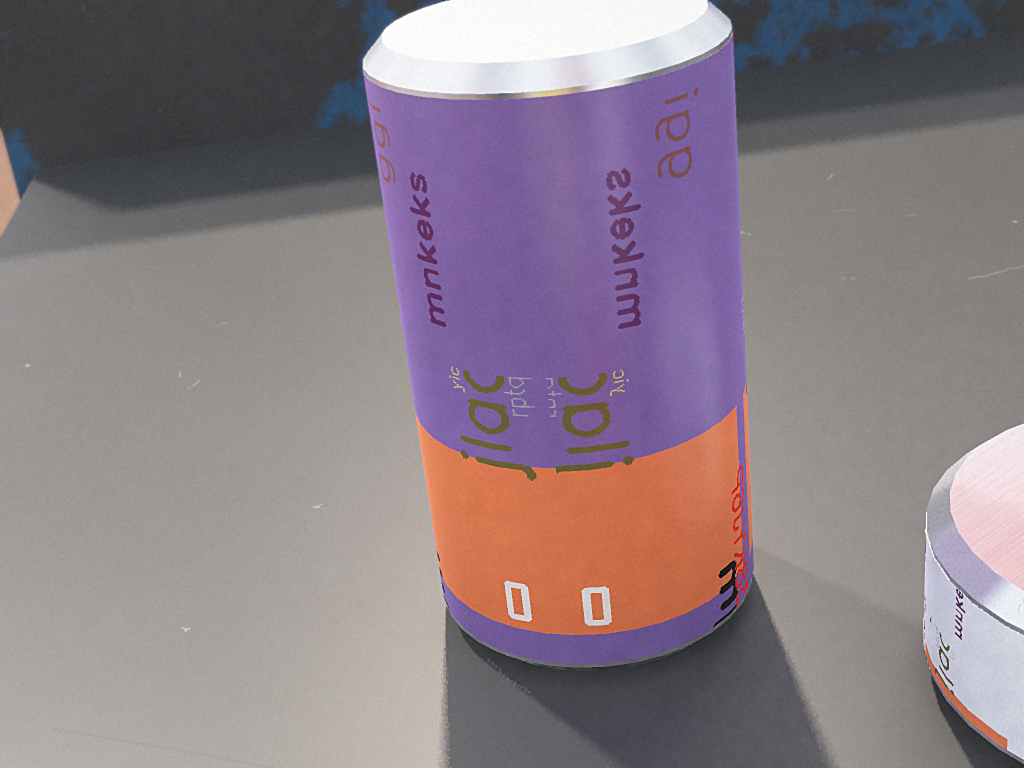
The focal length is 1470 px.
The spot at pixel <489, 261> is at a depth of 25.0 cm.
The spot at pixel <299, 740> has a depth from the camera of 28.1 cm.
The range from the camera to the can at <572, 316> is 25.2 cm.
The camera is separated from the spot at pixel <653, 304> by 25.4 cm.
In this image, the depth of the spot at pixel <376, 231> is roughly 52.8 cm.
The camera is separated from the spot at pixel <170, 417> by 41.1 cm.
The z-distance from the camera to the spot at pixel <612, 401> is 25.9 cm.
